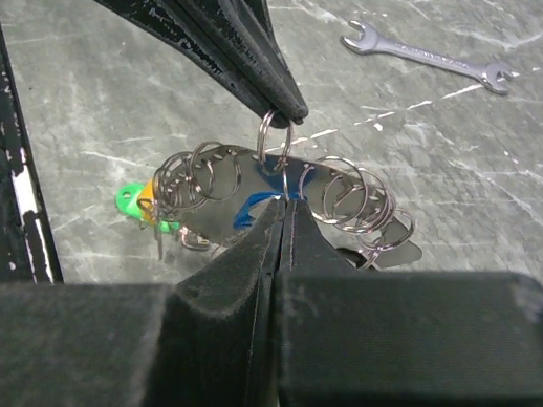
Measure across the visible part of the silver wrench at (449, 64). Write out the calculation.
Real span ~ 14.0 cm
Opposite edges: (360, 38), (498, 79)
Span in pixels = sqrt((498 - 360)**2 + (79 - 38)**2) = 144 px
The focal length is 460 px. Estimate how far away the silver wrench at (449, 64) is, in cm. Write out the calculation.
Distance from the camera = focal length * real span / span in pixels = 460 * 14.0 / 144 = 44.7 cm
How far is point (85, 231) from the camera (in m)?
0.295
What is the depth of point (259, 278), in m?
0.083
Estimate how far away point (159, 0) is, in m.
0.119
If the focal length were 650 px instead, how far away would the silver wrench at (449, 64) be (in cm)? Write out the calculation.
Distance from the camera = focal length * real span / span in pixels = 650 * 14.0 / 144 = 63.2 cm
